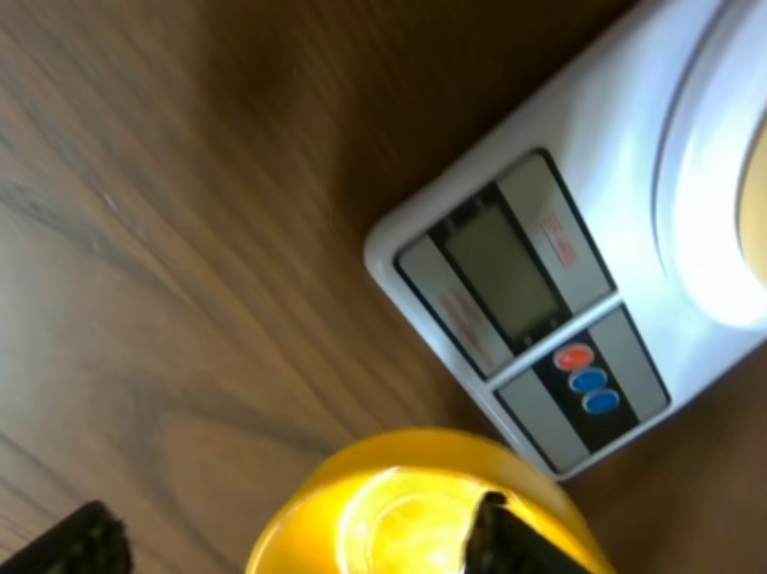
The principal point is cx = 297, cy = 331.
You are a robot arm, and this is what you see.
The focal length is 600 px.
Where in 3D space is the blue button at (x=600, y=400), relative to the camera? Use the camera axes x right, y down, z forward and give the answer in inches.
[4.7, 1.1, 9.2]
